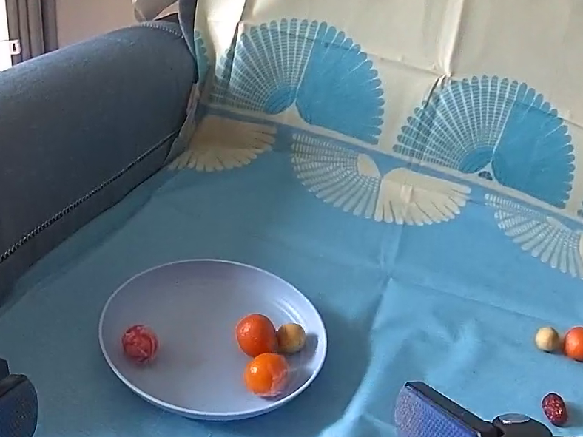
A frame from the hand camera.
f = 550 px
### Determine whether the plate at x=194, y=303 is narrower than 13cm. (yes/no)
no

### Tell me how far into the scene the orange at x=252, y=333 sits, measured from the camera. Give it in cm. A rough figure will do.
Its depth is about 46cm.

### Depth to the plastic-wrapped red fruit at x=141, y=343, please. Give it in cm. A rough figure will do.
Around 45cm.

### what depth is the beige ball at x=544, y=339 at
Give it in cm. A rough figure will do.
The beige ball at x=544, y=339 sits about 48cm away.

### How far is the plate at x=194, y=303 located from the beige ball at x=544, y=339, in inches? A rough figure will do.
approx 14in

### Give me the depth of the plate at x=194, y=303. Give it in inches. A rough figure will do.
20in.

